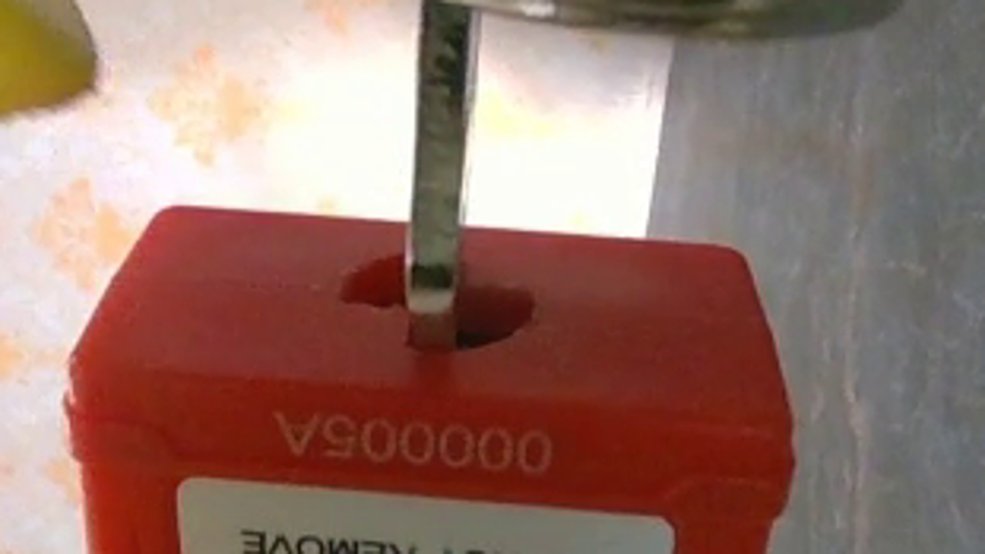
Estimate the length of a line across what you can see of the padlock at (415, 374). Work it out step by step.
Actual size ≈ 3.8 cm
Edges: (85, 331), (789, 424)
Size in pixels = √((789 - 85)² + (424 - 331)²) = 710 px
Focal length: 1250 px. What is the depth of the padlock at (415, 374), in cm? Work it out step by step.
Depth = focal length · actual size / size in pixels = 1250 · 3.8 / 710 = 6.7 cm
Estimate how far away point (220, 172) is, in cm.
61.9
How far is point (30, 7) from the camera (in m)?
0.07
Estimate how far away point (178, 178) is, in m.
0.62
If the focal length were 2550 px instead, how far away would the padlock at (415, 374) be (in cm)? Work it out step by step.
Depth = focal length · actual size / size in pixels = 2550 · 3.8 / 710 = 13.6 cm
